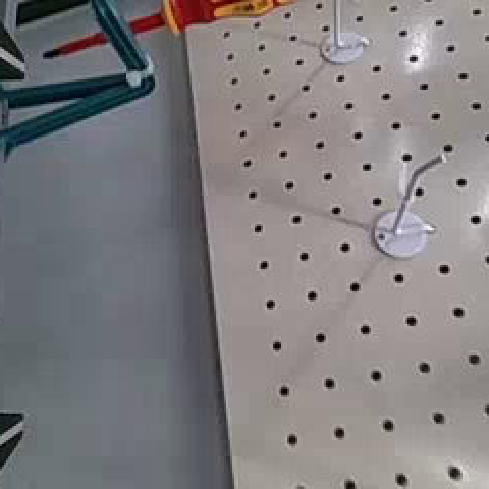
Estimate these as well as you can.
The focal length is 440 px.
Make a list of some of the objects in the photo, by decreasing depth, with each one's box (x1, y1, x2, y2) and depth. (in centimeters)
- white hook: [320, 0, 371, 65], 36.4 cm
- white hook: [373, 155, 446, 259], 29.6 cm

